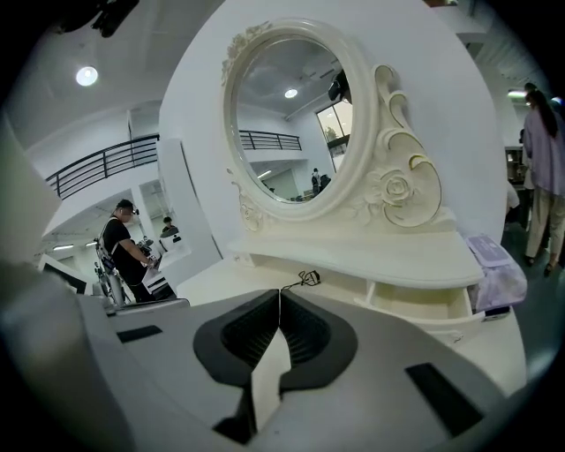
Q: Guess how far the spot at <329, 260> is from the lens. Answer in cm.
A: ~23.7 centimeters
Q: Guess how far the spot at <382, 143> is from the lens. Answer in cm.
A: ~18.2 centimeters
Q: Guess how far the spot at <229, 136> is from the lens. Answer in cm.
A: ~46.8 centimeters
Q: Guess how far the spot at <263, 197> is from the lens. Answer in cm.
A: ~47.2 centimeters
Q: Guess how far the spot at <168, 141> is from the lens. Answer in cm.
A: ~95.1 centimeters
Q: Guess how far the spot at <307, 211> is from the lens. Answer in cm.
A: ~34.8 centimeters
